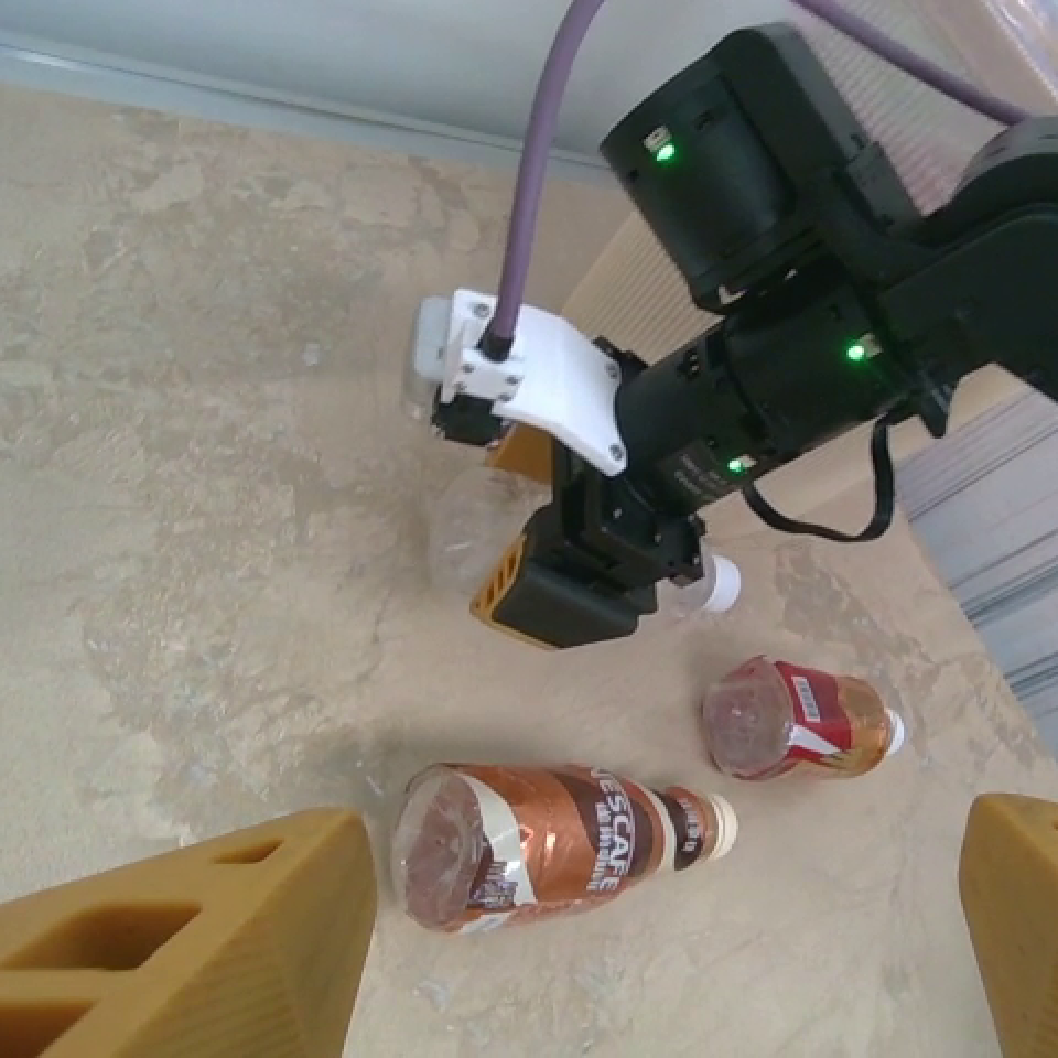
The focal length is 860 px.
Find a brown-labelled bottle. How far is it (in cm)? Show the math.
Location: (541, 838)
Endpoints: (565, 768), (565, 911)
Apparent span = 911 − 768 = 143 px
True span ≈ 5.1 cm
Depth = focal length × true span ÷ apparent span = 860 × 5.1 ÷ 143 = 30.7 cm
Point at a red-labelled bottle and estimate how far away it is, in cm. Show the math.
Location: (799, 715)
Endpoints: (803, 666), (803, 765)
Apparent span = 765 − 666 = 99 px
True span ≈ 5.1 cm
Depth = focal length × true span ÷ apparent span = 860 × 5.1 ÷ 99 = 44.3 cm
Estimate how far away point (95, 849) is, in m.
0.27
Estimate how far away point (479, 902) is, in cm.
28.7
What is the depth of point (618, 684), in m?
0.45
